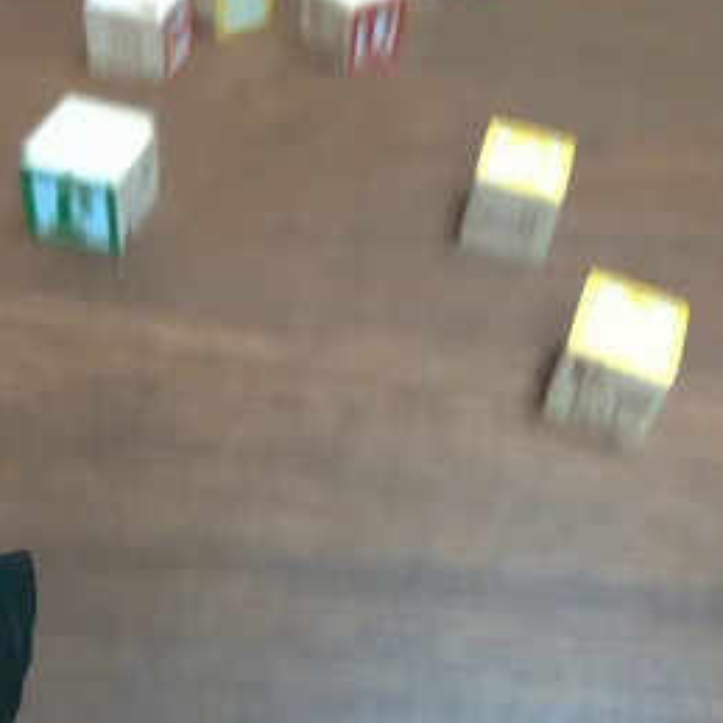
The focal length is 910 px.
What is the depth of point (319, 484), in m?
0.234
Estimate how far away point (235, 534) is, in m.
0.220
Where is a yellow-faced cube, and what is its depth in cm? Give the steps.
Pixel: (528, 154)
Edges: (476, 180), (562, 203)
Apparent size = sqrt((562 - 476)**2 + (203 - 180)**2) = 89 px
True size ~ 2.9 cm
Depth = focal length * true size / apparent size = 910 * 2.9 / 89 = 29.7 cm
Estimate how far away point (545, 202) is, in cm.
29.0
